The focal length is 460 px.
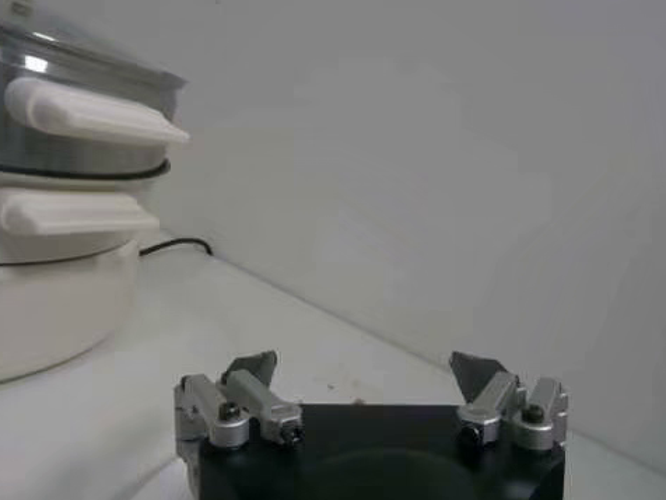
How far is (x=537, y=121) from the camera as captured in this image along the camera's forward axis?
0.468m

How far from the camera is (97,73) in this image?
0.263m

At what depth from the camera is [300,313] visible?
1.864 feet

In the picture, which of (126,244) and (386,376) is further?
(386,376)

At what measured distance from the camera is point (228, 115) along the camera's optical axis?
0.623 m

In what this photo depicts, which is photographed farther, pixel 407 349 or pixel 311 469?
pixel 407 349

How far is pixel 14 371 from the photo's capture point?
0.299 m

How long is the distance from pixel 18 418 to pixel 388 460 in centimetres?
26.5

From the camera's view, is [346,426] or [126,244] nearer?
[346,426]

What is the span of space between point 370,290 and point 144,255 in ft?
0.953

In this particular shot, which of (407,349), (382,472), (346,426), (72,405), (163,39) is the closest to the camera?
(382,472)

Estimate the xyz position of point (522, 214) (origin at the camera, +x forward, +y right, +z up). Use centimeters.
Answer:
(48.4, 20.3, 3.7)

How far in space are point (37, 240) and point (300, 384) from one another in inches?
9.53

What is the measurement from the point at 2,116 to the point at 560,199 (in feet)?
1.529

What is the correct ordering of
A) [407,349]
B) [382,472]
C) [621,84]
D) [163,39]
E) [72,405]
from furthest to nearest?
[163,39] > [407,349] > [621,84] > [72,405] > [382,472]

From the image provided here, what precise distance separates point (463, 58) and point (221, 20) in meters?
0.328

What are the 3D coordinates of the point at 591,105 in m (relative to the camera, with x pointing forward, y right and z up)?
(0.446, 0.256, 0.143)

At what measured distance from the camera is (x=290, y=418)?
145mm

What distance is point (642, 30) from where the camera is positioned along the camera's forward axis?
0.422 meters

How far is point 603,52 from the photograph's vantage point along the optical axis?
0.437m

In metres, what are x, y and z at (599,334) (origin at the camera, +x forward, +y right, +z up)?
(0.468, 0.278, -0.087)

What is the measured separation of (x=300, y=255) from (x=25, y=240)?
36.3 centimetres

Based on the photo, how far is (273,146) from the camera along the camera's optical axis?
23.66 inches
